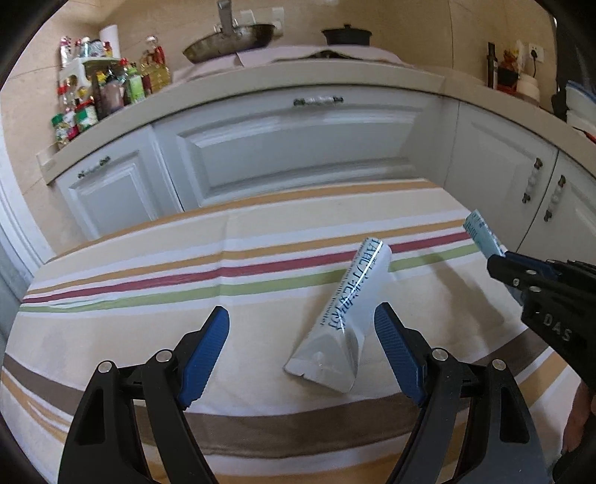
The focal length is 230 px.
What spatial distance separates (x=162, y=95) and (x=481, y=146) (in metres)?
0.796

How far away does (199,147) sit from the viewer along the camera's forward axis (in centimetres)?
46.7

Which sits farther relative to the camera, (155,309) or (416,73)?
(416,73)

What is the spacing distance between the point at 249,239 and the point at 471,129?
657 millimetres

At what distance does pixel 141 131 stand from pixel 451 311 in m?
0.626

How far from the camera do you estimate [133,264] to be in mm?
206

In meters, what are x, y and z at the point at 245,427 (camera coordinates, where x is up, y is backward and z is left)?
(-0.102, -0.098, 0.032)

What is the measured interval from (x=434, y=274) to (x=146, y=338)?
242 millimetres

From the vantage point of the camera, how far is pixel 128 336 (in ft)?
0.466

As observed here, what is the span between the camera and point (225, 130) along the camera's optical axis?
1.503 feet

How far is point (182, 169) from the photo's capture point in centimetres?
49.1

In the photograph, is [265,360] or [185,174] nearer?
[265,360]

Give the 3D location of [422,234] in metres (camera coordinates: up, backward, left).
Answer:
(0.015, -0.205, -0.121)

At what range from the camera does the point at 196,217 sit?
25.9 centimetres

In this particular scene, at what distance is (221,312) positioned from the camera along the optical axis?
10.4 centimetres

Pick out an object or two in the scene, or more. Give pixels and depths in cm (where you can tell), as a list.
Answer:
- pot [346, 35]
- white sachet [346, 317]: 12.6 cm
- pan [231, 37]

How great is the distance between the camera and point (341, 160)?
1.914ft

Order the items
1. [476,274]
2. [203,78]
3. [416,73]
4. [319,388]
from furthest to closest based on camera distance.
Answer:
[416,73] → [203,78] → [476,274] → [319,388]
